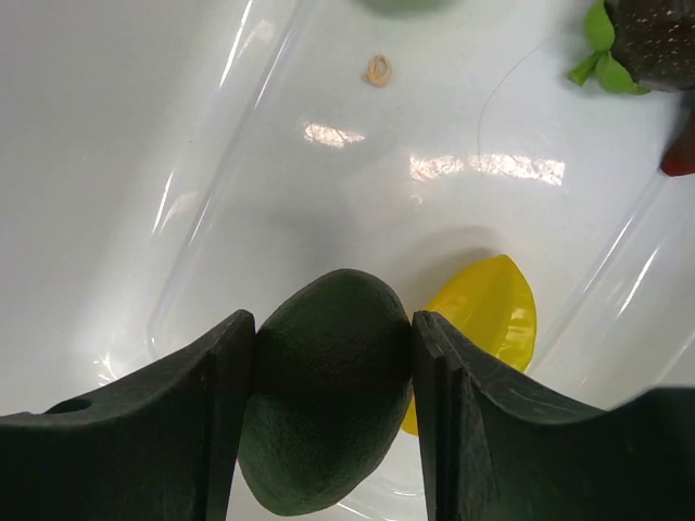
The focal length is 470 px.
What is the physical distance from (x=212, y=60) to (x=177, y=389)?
19.6cm

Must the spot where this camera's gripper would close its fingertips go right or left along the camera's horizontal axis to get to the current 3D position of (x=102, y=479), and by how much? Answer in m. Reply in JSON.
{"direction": "left", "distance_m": 0.027}

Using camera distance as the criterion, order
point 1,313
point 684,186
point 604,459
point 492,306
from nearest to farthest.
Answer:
point 604,459, point 492,306, point 684,186, point 1,313

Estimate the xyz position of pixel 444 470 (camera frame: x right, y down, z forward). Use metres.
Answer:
(0.021, 0.046, 0.102)

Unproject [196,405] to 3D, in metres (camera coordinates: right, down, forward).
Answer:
(-0.030, 0.029, 0.093)

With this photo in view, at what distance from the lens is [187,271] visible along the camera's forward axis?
0.26 m

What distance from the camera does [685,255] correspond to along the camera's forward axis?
0.791 feet

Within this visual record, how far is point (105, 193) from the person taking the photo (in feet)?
0.83

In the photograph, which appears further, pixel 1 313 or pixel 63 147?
pixel 1 313

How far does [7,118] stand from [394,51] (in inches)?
8.00

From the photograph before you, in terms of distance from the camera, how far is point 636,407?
39mm

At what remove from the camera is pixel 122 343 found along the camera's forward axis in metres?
0.27

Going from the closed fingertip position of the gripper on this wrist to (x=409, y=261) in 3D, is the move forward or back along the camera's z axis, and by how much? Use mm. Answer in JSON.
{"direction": "forward", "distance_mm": 101}

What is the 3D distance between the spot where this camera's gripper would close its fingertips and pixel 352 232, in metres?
0.10

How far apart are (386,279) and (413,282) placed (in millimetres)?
15

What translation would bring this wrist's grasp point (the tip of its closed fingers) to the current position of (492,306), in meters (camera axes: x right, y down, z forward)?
(0.070, 0.002, 0.062)

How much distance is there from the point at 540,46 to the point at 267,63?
0.432ft

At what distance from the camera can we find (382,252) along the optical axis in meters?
0.25

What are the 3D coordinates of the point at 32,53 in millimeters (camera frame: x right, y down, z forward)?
(-158, -104, 239)

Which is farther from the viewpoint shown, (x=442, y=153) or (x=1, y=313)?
(x=1, y=313)

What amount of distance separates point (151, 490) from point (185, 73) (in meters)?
0.21

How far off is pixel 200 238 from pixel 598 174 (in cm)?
20.9

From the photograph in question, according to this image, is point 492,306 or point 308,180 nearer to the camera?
point 492,306

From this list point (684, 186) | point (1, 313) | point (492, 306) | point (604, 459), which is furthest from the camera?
point (1, 313)

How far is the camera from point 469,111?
23.1 cm

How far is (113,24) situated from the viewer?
0.760 feet

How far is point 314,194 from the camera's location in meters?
0.24
